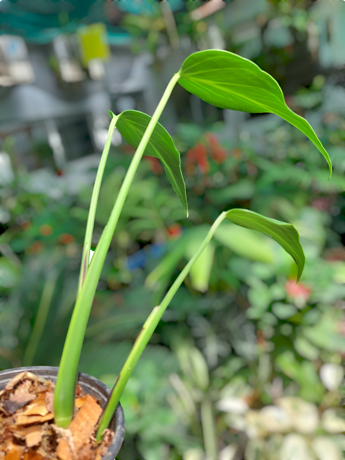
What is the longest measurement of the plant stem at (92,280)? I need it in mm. 226
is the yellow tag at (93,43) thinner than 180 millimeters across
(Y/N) Y
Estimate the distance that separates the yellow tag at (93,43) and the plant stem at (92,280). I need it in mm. 1531
